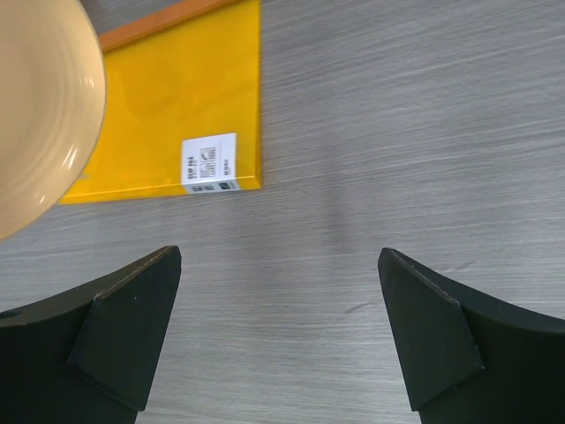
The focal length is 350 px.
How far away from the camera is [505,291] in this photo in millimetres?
294

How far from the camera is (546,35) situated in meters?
0.30

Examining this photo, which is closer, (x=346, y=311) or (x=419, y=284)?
(x=419, y=284)

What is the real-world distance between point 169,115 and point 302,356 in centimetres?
31.7

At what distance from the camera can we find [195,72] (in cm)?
41.9

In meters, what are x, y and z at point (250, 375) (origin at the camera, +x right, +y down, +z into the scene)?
(-0.036, 0.177, 0.371)

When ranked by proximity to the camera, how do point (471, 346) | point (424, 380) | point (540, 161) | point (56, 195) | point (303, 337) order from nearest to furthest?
point (471, 346) < point (424, 380) < point (56, 195) < point (540, 161) < point (303, 337)

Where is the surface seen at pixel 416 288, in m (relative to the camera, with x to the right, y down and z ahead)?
(0.042, 0.024, 0.109)

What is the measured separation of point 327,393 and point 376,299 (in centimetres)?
10.7

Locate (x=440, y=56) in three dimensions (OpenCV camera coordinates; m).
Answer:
(0.151, -0.148, 0.328)

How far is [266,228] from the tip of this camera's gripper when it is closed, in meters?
0.23

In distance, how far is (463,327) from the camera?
0.08 metres

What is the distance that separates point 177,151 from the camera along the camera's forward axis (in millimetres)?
408

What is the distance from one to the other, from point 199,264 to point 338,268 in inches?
6.48

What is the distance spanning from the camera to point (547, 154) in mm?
291

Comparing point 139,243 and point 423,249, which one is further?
point 139,243

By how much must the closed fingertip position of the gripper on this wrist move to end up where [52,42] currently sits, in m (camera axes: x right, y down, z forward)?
(-0.147, -0.127, 0.072)

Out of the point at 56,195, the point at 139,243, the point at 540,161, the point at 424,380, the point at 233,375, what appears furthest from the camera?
the point at 139,243

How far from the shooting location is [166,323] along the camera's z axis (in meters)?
0.14

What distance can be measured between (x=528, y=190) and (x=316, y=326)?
0.23 m

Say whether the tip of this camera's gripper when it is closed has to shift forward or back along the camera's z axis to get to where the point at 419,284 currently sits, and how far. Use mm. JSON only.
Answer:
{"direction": "back", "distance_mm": 44}

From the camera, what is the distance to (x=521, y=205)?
294 mm

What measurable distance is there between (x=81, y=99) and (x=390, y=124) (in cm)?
26.5

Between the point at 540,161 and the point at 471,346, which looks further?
the point at 540,161

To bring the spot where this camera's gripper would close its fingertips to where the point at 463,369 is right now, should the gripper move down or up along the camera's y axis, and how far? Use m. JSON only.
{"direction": "down", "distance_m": 0.019}

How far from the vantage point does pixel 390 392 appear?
0.32 meters
